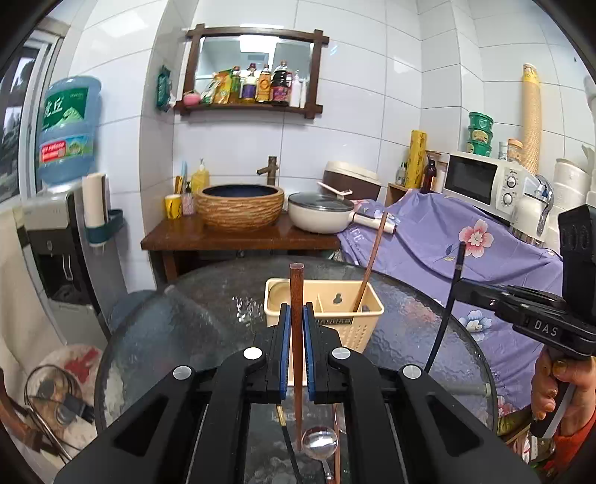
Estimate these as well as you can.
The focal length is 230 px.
What's the as-the-crow-flies distance from the spot at <471, 344> to the spot at <349, 127>, in cm?
Answer: 120.3
What depth does the camera see the spot at <421, 145> at, in cm?
Answer: 106.6
Which is further into the scene, the spot at <471, 230> or the spot at <471, 344>?
Answer: spot at <471, 230>
Depth estimate for the spot at <349, 127>, please. (in cm)
Answer: 114.9
camera to the spot at <344, 136> distance pls
(in cm)
Answer: 116.6
which is nearer, the spot at <271, 300> or the spot at <147, 111>
Answer: spot at <271, 300>
